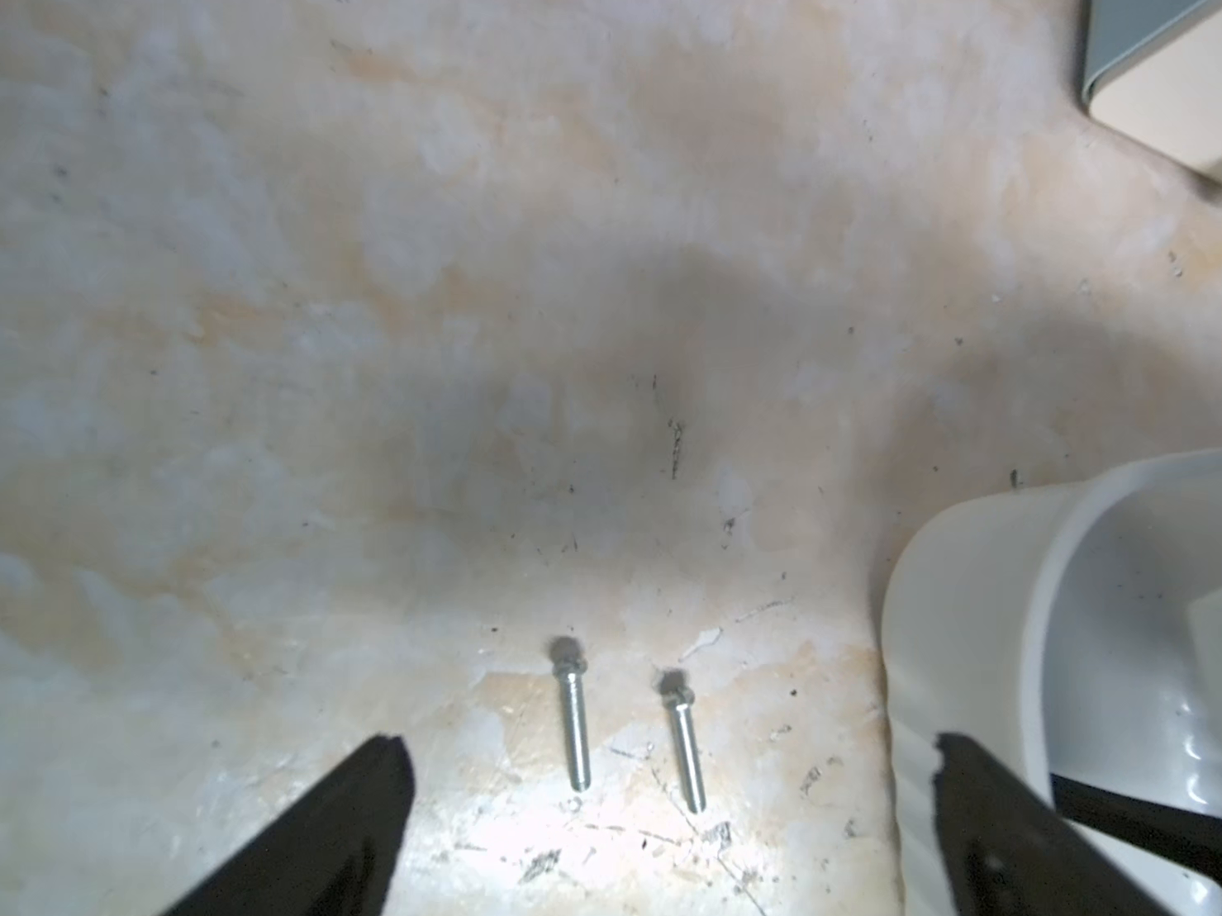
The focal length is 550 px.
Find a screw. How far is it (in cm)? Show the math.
Location: (681, 695)
Edge pixels: (678, 686), (692, 812)
Size in the image = sqrt((692 - 678)^2 + (812 - 686)^2) = 127 px
True size: about 3.5 cm
Distance = focal length * true size / size in the image = 550 * 3.5 / 127 = 15.2 cm
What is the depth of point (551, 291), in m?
0.159
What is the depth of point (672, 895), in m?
0.158
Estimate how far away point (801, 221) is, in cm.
18.3
